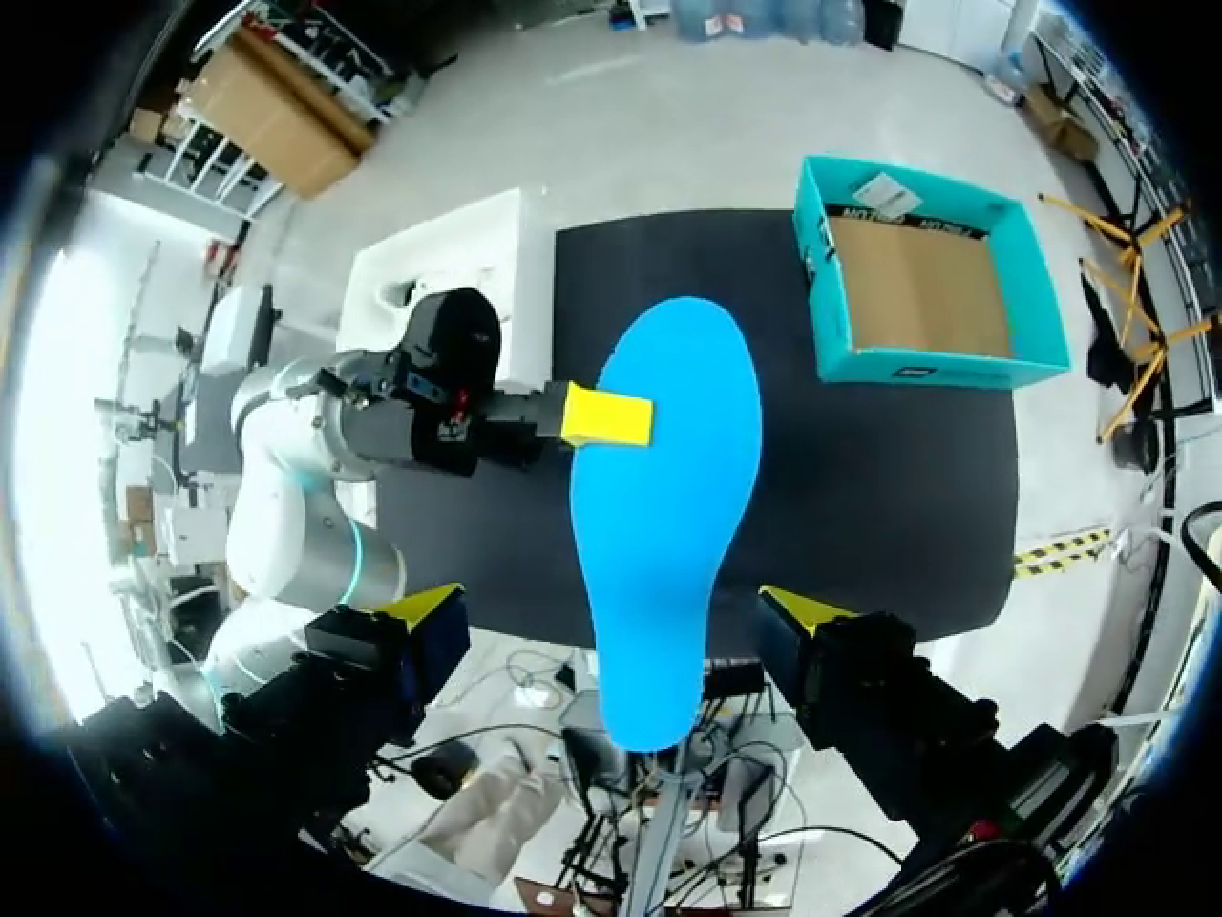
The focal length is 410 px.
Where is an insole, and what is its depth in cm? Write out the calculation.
Location: (665, 516)
Edges: (571, 524), (739, 524)
Size in the image = 739 − 571 = 168 px
Actual size ≈ 7.9 cm
Distance = focal length × actual size ÷ size in the image = 410 × 7.9 ÷ 168 = 19.3 cm
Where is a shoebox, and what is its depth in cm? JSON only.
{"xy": [927, 277], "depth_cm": 46.2}
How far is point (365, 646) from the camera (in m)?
0.063
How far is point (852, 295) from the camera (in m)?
0.500
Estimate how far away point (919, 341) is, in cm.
46.9
